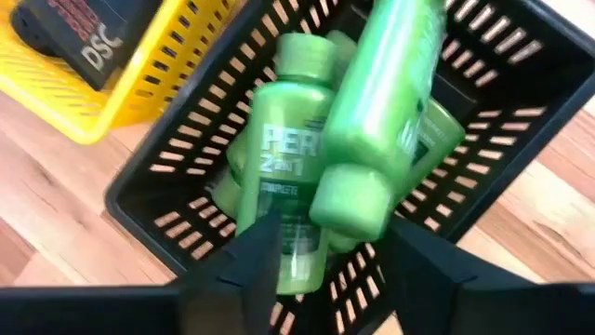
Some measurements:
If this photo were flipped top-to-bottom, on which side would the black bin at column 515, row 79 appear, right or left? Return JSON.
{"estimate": "right"}

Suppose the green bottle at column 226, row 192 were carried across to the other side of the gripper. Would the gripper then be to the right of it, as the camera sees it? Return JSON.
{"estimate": "no"}

